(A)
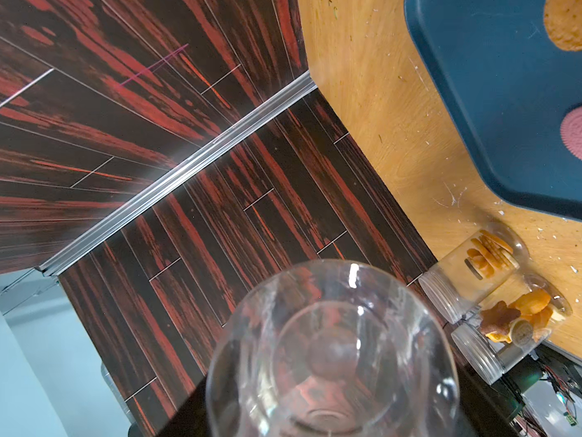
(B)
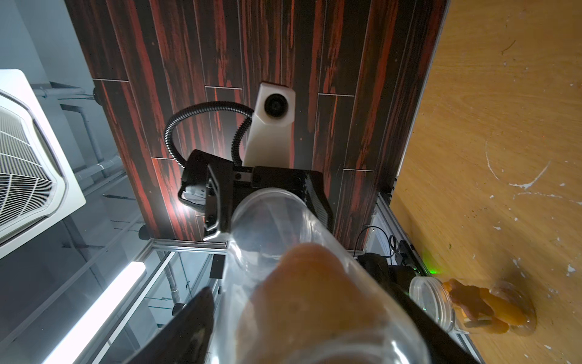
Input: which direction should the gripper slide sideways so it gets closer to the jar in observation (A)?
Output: right
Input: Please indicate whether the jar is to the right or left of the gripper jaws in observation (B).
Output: right
